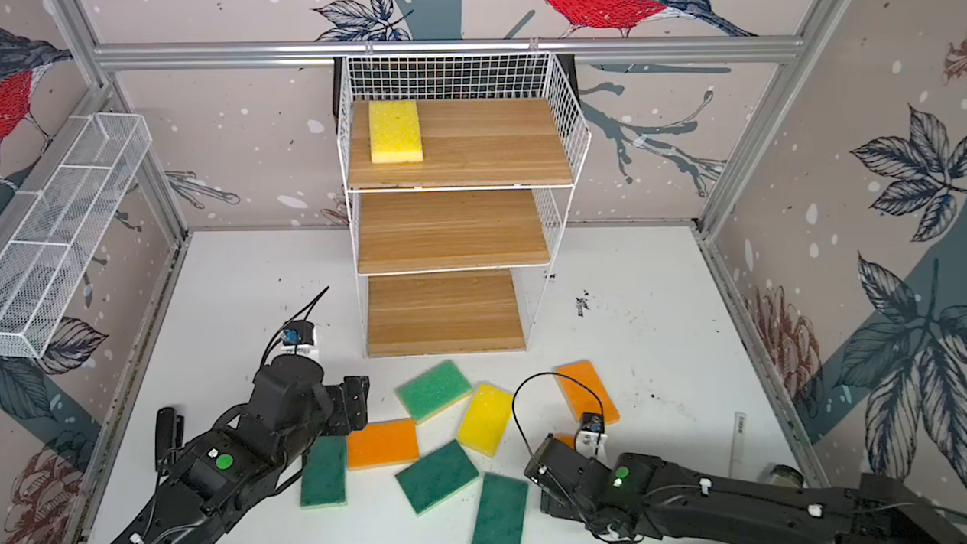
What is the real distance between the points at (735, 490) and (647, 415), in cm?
42.3
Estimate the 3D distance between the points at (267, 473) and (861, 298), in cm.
86.7
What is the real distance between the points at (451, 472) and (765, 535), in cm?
45.8
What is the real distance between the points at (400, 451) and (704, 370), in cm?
56.7
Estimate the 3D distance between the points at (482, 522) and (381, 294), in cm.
46.4
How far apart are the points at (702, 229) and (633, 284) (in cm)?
26.5
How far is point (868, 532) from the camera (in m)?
0.47
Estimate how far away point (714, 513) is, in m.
0.53
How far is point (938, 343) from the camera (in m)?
0.71
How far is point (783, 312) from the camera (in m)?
1.02
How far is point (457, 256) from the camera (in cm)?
85.3
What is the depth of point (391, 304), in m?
1.08
